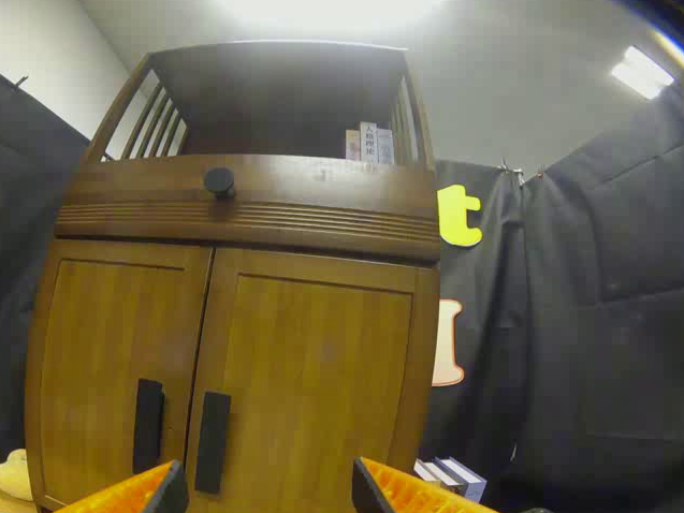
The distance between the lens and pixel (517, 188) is 119.3cm.
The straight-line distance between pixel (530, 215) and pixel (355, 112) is 69.0cm.
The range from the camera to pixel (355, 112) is 84.7cm.
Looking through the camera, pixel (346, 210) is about 43.9cm away.
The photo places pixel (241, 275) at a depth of 40.1cm.
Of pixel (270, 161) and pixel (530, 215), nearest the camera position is pixel (270, 161).
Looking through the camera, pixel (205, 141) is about 93.0cm away.
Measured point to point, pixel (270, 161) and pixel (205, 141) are 60.3cm apart.
